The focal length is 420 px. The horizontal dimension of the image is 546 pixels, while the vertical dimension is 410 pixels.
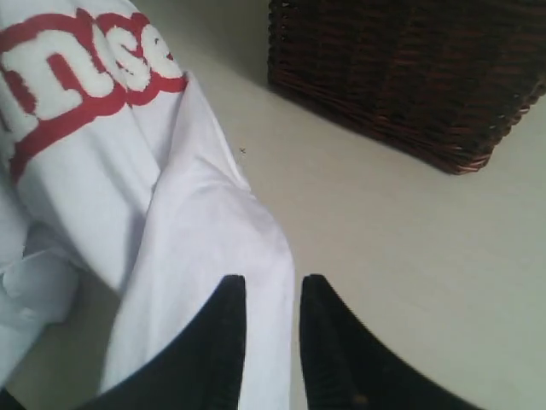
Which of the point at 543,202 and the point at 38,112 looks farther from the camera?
the point at 543,202

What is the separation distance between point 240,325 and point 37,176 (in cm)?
16.7

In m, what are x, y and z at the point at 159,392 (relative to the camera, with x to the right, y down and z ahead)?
(-0.017, 0.031, 0.064)

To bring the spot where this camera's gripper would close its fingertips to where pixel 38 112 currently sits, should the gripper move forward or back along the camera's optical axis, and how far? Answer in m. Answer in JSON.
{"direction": "forward", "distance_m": 0.096}

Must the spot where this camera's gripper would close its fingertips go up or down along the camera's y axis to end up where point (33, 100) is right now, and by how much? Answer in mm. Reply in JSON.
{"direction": "up", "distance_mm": 77}

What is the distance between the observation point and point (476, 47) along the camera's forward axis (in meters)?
0.350

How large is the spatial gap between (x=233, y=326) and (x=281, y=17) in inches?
16.13

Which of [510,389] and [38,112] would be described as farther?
[510,389]

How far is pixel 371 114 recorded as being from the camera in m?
0.467

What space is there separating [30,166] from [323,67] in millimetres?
325

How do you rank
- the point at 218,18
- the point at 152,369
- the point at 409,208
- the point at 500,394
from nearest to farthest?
the point at 152,369, the point at 500,394, the point at 409,208, the point at 218,18

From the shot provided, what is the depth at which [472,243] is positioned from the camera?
0.423 meters

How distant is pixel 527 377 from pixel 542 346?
32 mm

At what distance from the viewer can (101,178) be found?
0.224 m

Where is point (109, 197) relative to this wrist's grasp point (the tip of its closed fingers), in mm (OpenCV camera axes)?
(-86, -27, 105)

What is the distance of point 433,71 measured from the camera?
38.5cm

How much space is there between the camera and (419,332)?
376 mm

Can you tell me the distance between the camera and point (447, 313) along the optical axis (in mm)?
386

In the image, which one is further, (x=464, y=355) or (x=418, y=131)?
(x=418, y=131)

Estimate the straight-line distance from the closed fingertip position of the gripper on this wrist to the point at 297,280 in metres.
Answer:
0.289

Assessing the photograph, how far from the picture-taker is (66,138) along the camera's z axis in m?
0.219

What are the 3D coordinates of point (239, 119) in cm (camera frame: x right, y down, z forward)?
(-3.9, -8.5, 51.3)

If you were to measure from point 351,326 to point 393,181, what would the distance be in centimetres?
39.6

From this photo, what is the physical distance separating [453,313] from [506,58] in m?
0.224

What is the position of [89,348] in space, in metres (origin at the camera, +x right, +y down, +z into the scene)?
(-0.157, 0.136, 0.365)

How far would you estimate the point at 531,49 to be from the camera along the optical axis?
0.329 meters

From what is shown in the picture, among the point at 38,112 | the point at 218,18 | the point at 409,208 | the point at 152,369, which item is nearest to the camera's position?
the point at 152,369
